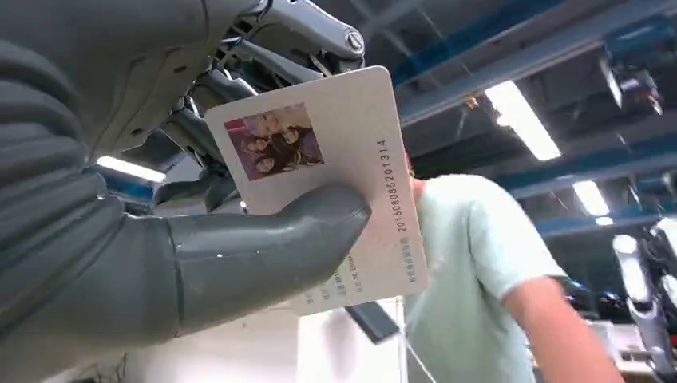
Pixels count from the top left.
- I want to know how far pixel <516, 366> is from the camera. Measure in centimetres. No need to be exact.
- Around 62 centimeters.
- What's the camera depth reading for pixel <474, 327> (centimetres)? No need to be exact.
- Estimated at 63 centimeters.
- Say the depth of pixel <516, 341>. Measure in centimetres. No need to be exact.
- 63 centimeters.
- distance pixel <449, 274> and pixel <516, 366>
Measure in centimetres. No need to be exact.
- Approximately 20 centimeters.
